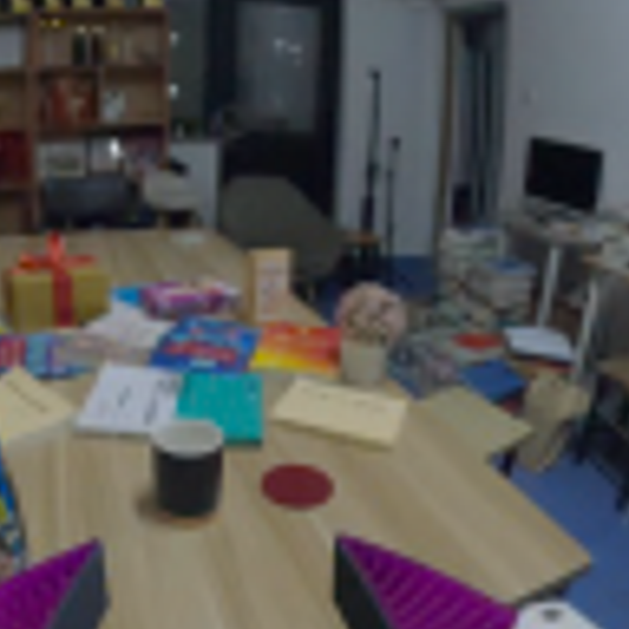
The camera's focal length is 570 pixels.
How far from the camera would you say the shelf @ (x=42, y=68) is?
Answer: 2.88 meters
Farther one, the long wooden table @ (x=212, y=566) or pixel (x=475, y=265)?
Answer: pixel (x=475, y=265)
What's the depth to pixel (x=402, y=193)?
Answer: 4.44 meters
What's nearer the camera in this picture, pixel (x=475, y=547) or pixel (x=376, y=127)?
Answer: pixel (x=475, y=547)
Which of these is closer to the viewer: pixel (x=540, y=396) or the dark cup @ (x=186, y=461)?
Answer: the dark cup @ (x=186, y=461)
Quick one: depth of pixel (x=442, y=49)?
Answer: 4.10 meters
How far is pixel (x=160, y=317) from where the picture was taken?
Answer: 1.15 meters
